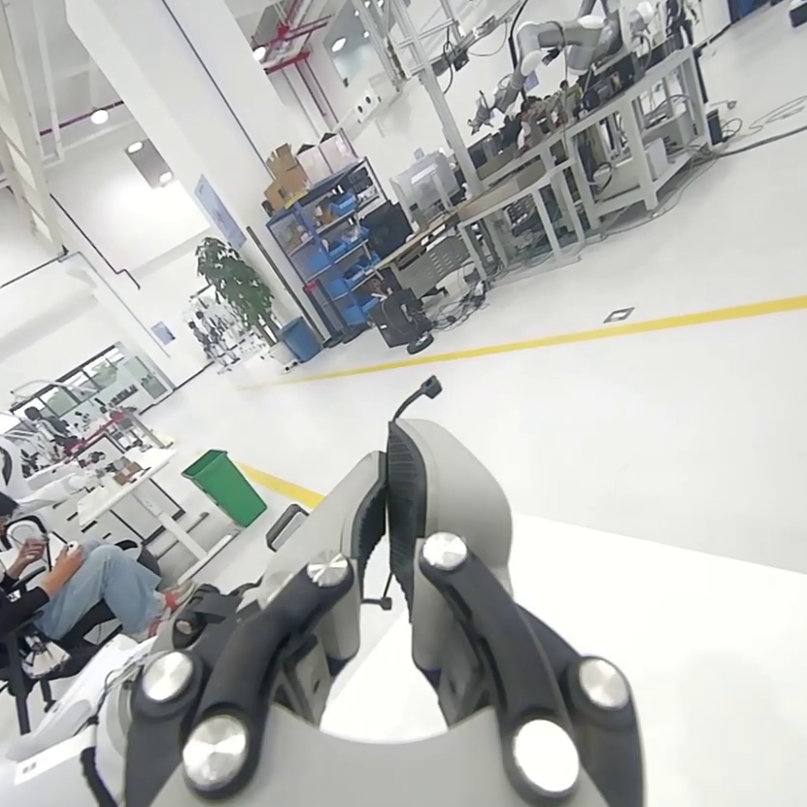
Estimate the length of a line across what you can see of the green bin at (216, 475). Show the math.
True span ~ 48.9 cm
Opposite edges: (198, 458), (257, 517)
Span in the image = sqrt((257 - 198)**2 + (517 - 458)**2) = 83 px
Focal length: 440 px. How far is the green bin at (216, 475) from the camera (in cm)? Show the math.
Distance = focal length * true span / span in the image = 440 * 48.9 / 83 = 259.2 cm
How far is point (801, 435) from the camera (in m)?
1.19
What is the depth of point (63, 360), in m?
6.01
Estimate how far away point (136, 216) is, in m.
6.39
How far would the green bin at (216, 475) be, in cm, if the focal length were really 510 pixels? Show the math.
Distance = focal length * true span / span in the image = 510 * 48.9 / 83 = 300.5 cm
